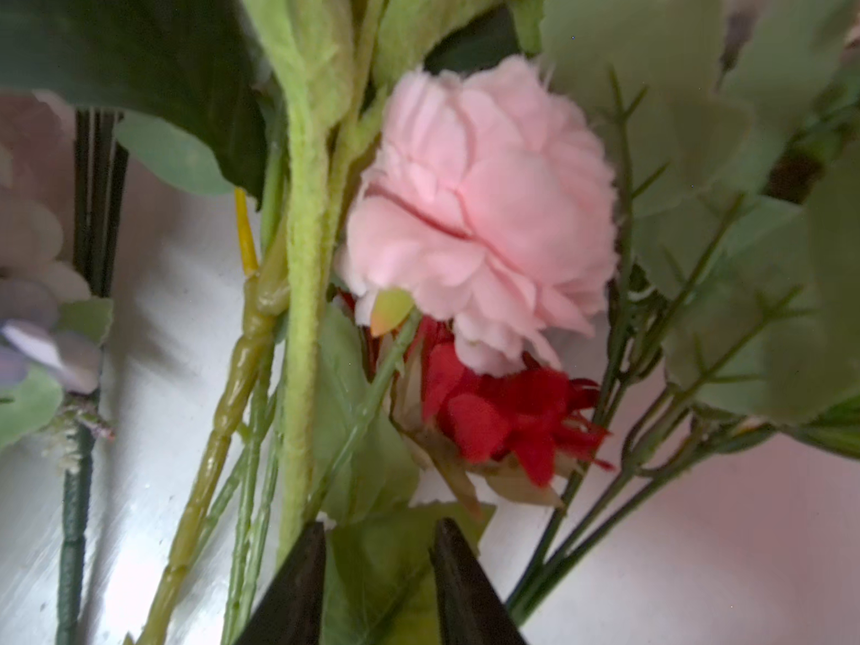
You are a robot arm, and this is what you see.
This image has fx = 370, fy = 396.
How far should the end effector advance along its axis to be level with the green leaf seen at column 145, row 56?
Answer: 0.015 m forward.
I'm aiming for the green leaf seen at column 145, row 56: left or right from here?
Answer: Hmm, left.
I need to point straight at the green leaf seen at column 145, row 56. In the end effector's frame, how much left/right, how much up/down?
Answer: It's 0.038 m left and 0.098 m up.
